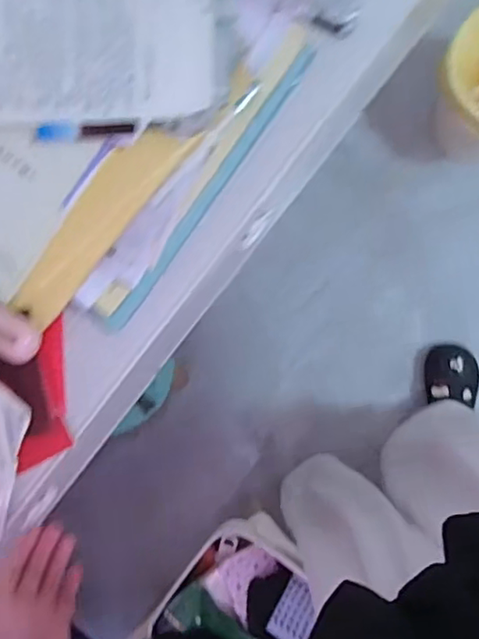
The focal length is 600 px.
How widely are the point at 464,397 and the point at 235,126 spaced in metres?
0.844

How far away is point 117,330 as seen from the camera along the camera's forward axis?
643 millimetres

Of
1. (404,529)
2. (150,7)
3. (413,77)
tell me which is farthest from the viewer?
(413,77)

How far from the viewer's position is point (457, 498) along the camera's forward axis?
677 mm

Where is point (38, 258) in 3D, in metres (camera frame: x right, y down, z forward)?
(-0.202, -0.059, 0.624)

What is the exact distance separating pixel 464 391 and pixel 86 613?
3.337 ft

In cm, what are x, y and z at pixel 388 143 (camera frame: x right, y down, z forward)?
(32.5, -37.8, 133.3)

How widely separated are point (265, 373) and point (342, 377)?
6.85 inches

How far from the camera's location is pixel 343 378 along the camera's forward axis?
1.338 meters

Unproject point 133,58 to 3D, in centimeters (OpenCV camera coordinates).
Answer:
(-10.3, -25.3, 61.7)

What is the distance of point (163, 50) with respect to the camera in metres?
0.614

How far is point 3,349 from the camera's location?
1.953 ft

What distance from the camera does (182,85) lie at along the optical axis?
0.608 m

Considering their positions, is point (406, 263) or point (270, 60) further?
point (406, 263)

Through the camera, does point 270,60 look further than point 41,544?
Yes

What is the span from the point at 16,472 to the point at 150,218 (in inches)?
11.50

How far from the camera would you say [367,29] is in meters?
0.669

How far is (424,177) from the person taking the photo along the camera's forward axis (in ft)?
4.532

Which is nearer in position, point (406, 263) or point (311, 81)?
point (311, 81)

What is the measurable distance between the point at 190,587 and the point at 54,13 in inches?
29.20

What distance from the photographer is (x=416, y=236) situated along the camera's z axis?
1.385 meters

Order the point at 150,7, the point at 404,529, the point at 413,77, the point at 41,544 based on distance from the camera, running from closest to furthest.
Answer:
the point at 41,544 → the point at 150,7 → the point at 404,529 → the point at 413,77

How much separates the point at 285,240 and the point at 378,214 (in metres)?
0.229
